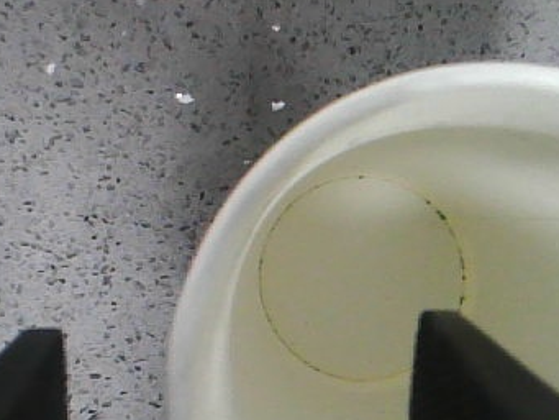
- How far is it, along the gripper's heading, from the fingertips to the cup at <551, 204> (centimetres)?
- 4.3 cm forward.
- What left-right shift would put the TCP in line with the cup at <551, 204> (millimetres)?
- It's 62 mm right.
